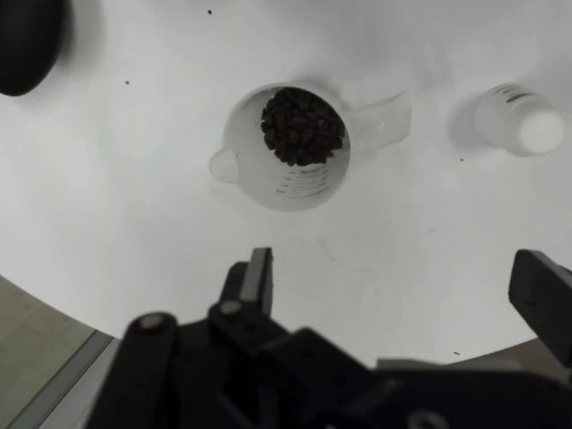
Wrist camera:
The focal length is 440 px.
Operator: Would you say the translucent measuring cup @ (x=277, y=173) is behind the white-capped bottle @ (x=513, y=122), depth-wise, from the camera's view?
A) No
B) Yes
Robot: B) Yes
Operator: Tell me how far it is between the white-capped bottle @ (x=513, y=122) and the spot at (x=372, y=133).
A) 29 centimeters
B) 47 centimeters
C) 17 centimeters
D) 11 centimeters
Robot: D) 11 centimeters
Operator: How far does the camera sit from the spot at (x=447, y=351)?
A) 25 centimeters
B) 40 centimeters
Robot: B) 40 centimeters
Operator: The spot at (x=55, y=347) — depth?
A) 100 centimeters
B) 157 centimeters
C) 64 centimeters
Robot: B) 157 centimeters
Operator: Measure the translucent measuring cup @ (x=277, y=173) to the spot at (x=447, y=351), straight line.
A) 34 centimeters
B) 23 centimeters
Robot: B) 23 centimeters
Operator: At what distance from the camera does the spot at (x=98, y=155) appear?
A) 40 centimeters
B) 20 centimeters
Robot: A) 40 centimeters
